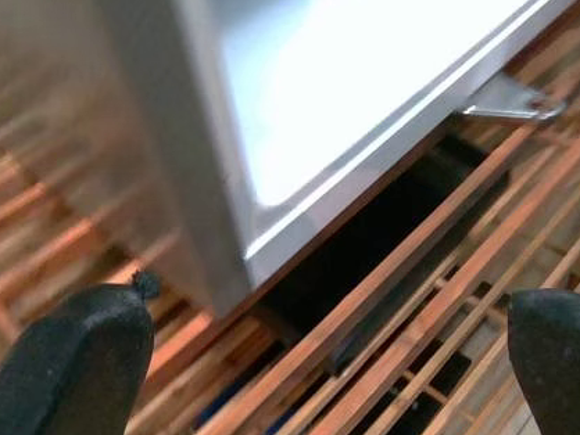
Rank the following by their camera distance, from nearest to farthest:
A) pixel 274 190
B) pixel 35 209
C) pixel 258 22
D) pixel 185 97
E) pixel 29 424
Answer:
pixel 29 424, pixel 185 97, pixel 274 190, pixel 35 209, pixel 258 22

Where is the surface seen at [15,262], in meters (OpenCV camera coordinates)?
(-0.145, 0.024, 0.294)

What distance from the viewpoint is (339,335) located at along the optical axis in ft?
0.835

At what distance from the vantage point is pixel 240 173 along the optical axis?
0.197 meters

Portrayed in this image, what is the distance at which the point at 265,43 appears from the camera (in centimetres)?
32.9

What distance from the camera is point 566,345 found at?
8.2 centimetres

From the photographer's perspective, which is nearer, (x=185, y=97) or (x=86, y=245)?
(x=185, y=97)

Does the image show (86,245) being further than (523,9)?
No

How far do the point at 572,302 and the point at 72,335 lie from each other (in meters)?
0.073

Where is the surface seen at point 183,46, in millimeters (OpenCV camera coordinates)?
(-28, -45, 150)

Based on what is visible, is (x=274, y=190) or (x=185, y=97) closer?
(x=185, y=97)

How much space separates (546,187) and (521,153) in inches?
1.36

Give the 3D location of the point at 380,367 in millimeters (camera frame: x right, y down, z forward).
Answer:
(41, 69, 254)

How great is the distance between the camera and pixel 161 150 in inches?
7.40

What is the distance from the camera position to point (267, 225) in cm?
23.9

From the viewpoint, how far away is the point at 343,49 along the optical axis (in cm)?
32.1

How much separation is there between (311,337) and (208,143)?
0.110 m

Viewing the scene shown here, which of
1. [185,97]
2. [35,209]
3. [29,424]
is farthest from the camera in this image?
[35,209]

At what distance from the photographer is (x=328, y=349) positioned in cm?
25.1

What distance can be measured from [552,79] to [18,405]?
0.368 m

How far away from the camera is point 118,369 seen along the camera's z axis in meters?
0.084

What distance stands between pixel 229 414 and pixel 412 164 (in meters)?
0.174

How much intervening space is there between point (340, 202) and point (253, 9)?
15.8 centimetres
